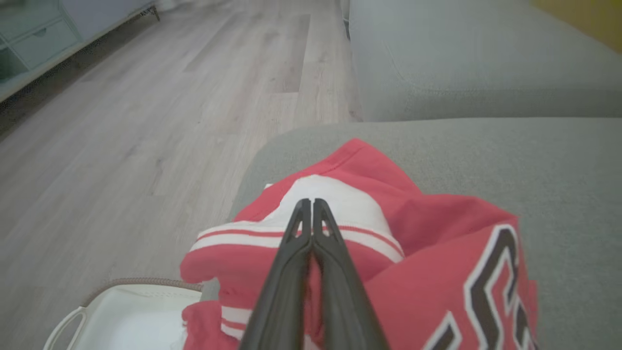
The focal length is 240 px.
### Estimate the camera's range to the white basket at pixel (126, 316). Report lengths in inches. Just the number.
18.1

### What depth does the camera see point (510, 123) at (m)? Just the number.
0.323

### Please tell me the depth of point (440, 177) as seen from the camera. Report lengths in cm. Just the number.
25.9

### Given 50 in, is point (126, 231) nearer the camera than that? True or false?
True.

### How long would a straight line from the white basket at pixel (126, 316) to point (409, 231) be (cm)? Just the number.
57.5

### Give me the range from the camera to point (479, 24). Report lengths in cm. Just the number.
55.9

